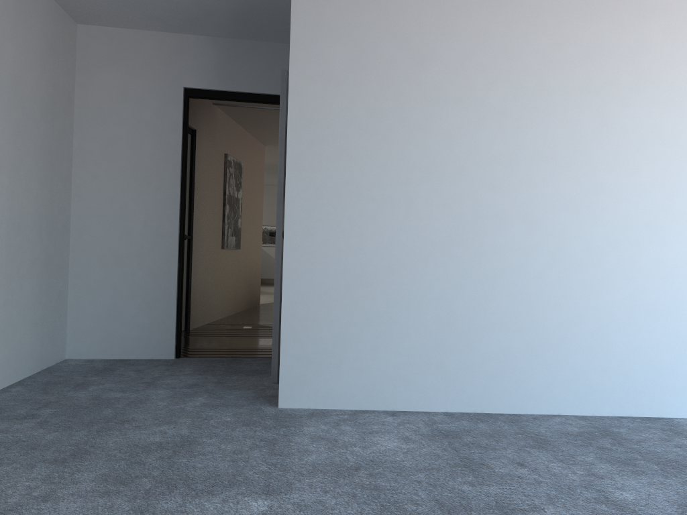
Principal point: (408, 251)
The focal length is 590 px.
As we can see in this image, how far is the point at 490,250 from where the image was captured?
3.25 meters

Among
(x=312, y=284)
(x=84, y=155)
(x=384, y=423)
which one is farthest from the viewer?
(x=84, y=155)

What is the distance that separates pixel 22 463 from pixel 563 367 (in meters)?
2.55

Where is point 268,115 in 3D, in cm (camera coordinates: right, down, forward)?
(-170, -166, 720)

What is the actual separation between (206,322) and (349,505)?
515 cm

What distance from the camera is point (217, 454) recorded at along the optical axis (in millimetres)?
2460

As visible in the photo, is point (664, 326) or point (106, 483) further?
point (664, 326)

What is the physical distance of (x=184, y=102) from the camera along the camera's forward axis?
4563 mm

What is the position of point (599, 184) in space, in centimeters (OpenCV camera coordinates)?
(106, -37, 327)

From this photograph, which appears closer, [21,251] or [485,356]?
[485,356]

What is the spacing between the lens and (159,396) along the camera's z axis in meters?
3.38

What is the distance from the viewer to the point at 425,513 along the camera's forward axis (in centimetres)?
196

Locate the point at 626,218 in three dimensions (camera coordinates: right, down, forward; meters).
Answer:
(1.21, -0.18, 3.27)

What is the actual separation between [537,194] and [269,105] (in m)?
4.34

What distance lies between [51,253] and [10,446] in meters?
1.95

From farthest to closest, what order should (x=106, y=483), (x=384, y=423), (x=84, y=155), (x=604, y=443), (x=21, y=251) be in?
(x=84, y=155)
(x=21, y=251)
(x=384, y=423)
(x=604, y=443)
(x=106, y=483)

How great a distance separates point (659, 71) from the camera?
3.28 meters

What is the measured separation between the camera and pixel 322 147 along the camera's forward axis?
127 inches

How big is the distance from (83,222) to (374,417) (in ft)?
9.27

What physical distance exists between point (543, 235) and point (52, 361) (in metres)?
3.47

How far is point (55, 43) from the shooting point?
4027mm

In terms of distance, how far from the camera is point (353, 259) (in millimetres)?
3232

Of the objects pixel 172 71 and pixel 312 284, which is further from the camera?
pixel 172 71
